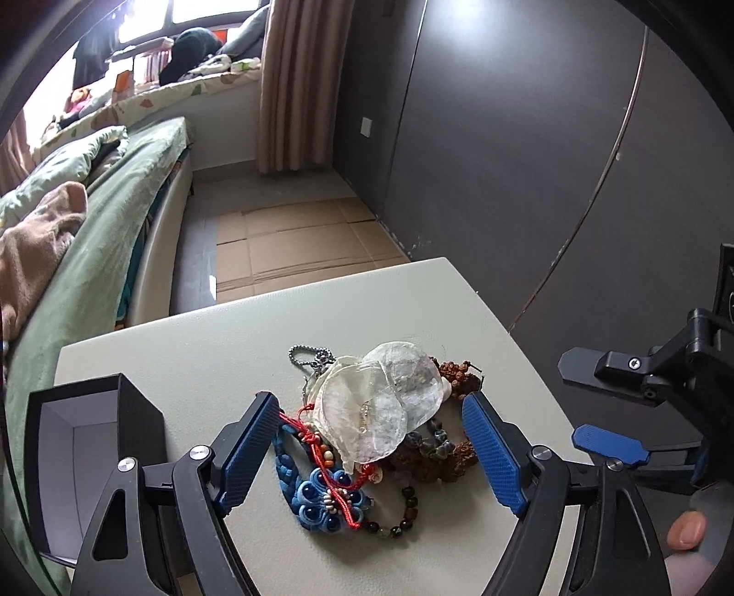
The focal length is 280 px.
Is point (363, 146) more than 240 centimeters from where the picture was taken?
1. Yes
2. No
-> 2. No
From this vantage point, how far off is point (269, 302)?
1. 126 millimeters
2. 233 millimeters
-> 2. 233 millimeters
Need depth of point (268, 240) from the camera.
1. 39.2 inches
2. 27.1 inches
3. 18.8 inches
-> 1. 39.2 inches
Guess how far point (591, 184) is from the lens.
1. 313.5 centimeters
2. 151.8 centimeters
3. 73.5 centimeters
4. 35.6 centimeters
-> 4. 35.6 centimeters
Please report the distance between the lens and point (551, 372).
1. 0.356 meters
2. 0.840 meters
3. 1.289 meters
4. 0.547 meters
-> 4. 0.547 meters
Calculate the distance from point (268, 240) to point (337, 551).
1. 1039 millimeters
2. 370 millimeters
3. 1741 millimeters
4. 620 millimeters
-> 1. 1039 millimeters
